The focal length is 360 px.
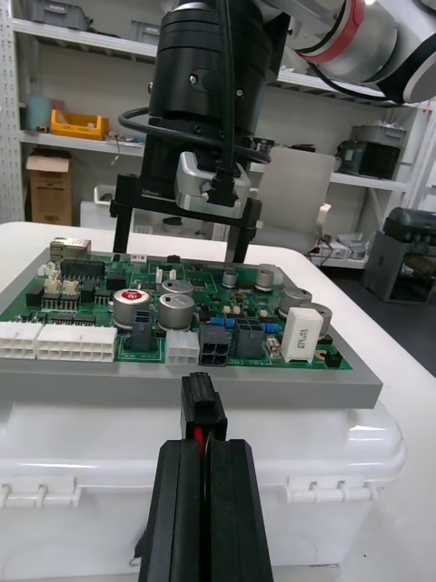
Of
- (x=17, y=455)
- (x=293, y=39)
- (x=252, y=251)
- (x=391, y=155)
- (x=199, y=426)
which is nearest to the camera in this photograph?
(x=199, y=426)

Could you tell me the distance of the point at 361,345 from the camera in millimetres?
518

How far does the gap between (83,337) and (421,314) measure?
114.86 inches

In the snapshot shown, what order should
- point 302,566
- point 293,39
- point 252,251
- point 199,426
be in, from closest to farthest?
1. point 199,426
2. point 302,566
3. point 293,39
4. point 252,251

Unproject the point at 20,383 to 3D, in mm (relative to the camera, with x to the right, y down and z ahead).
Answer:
(-77, 37, 141)

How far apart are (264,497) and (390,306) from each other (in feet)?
9.159

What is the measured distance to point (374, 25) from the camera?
0.319m

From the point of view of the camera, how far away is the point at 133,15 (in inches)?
92.94

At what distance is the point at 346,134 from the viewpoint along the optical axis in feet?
9.737

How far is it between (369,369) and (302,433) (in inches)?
1.77

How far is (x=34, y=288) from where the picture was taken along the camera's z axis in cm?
19.8

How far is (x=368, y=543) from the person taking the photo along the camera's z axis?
0.244 meters

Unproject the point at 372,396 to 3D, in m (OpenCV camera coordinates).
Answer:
(0.073, 0.049, 0.164)

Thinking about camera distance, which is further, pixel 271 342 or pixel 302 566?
pixel 302 566

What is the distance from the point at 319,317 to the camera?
0.537ft

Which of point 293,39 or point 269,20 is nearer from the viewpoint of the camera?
point 269,20

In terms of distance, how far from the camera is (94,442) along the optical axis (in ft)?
0.517

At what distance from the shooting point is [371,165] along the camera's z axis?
8.944ft

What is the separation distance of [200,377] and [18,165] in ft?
8.461

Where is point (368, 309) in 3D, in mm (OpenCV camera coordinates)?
(1085, 142, 2515)

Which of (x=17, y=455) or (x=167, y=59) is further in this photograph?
(x=167, y=59)

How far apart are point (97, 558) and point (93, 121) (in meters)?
2.793

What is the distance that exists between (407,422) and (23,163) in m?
2.599
